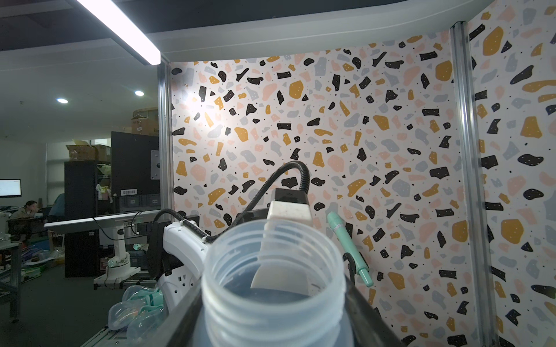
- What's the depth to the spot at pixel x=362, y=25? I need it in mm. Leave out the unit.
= 637
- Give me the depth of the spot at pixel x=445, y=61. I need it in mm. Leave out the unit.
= 662
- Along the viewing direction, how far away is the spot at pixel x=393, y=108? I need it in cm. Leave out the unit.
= 67.9
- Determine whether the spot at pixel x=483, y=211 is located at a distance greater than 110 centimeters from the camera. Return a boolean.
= false
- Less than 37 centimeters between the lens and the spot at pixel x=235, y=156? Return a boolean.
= false
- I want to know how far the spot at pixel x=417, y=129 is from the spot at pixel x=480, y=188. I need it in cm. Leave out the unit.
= 24.9
